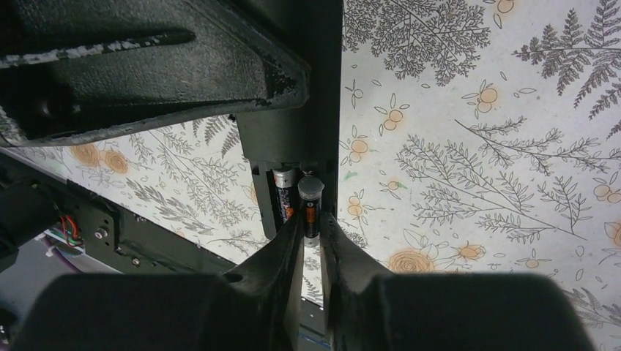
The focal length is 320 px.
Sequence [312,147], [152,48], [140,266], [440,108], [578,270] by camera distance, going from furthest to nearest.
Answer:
[140,266], [578,270], [440,108], [312,147], [152,48]

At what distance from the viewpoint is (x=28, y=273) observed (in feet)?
1.682

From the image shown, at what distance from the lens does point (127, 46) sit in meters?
0.081

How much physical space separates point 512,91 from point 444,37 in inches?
2.21

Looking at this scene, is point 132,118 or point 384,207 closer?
point 132,118

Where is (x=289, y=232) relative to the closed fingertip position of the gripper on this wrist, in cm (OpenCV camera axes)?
(-0.8, 0.1, -3.6)

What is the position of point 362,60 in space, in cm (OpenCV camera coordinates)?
(3.3, -8.2, 21.8)

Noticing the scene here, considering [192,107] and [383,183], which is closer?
[192,107]

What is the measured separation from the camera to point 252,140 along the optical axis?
0.391ft

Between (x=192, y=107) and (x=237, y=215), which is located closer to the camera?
(x=192, y=107)

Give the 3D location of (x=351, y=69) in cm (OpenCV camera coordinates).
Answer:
(2.7, -7.7, 22.3)

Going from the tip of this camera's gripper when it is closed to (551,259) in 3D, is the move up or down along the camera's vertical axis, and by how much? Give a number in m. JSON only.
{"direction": "down", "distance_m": 0.047}

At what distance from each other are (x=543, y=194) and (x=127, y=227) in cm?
42.3

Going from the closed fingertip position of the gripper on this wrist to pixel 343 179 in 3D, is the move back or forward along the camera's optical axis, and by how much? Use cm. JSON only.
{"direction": "forward", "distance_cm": 11.9}

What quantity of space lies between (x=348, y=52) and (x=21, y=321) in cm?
21.9

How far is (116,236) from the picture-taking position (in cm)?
38.9

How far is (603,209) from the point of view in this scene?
8.76 inches

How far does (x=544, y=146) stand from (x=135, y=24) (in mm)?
243

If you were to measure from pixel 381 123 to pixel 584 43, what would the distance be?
0.124 metres

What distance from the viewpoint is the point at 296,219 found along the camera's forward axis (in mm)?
132

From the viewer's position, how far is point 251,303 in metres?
0.044

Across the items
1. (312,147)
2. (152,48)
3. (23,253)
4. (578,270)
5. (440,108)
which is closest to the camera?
(152,48)

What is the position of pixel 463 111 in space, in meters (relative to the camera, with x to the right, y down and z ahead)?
(0.103, -0.046, 0.216)

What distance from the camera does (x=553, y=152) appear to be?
21.3 cm

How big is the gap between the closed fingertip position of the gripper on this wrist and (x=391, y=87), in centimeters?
12.3

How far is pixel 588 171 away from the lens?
0.213 metres
